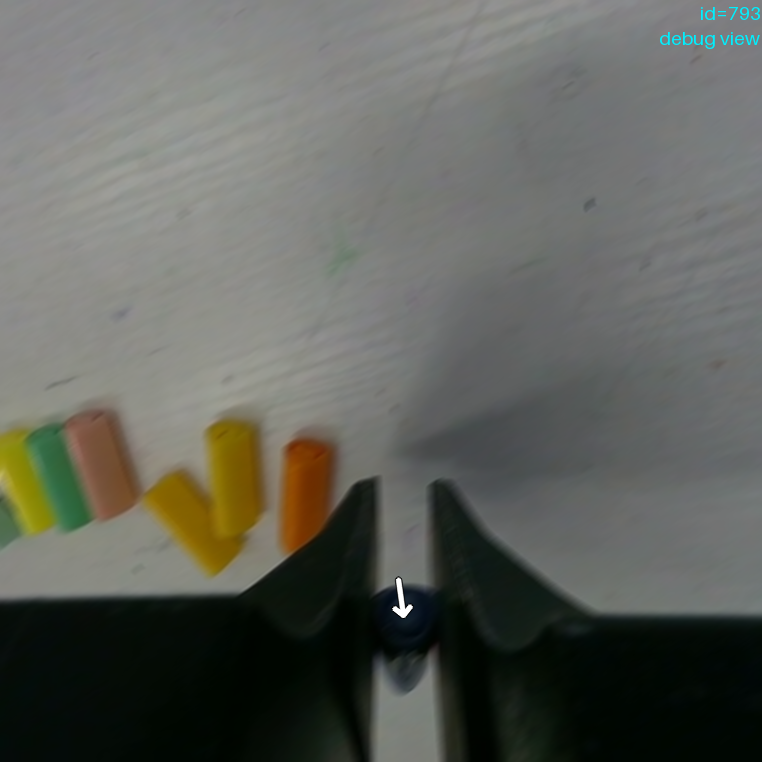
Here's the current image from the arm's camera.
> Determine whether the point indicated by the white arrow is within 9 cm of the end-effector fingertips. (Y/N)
Y
